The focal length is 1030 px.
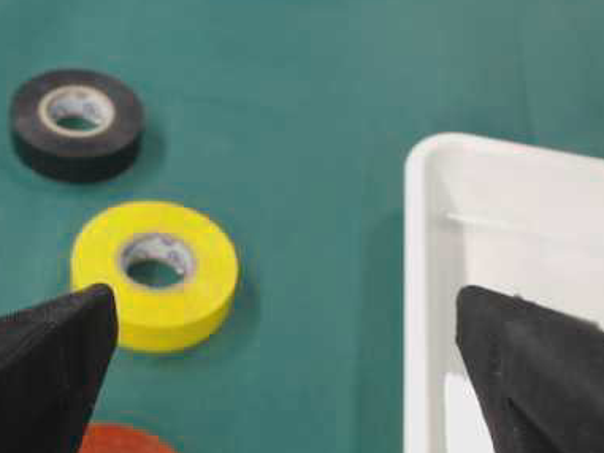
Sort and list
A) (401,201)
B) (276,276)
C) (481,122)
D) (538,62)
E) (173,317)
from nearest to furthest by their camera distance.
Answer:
(173,317)
(276,276)
(401,201)
(481,122)
(538,62)

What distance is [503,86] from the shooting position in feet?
2.079

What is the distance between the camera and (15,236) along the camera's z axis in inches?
18.94

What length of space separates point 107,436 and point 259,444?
6.7 cm

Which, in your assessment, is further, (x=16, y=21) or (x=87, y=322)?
(x=16, y=21)

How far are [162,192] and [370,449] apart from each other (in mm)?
172

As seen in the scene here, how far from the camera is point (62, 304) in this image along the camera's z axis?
13.6cm

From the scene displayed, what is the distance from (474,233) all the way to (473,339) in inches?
15.53

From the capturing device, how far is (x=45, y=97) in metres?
0.526

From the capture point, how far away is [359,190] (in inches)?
21.48

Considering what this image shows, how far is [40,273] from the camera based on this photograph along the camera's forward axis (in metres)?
0.469

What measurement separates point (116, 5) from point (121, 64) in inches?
2.14

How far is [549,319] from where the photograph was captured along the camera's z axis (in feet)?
0.416

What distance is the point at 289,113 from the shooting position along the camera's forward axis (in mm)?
579

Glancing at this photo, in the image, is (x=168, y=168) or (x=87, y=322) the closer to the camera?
(x=87, y=322)

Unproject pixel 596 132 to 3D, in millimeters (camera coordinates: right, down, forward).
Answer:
(177, -57, 619)

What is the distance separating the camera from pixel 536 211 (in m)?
0.540

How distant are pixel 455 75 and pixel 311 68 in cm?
9.1

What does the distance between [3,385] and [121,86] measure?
44.7 centimetres

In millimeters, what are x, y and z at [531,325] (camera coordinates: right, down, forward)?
(28, 12, 124)

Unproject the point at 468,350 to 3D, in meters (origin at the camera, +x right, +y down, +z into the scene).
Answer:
(0.025, 0.018, 0.151)

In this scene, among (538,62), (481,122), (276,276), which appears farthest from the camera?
(538,62)

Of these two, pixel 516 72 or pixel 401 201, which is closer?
pixel 401 201
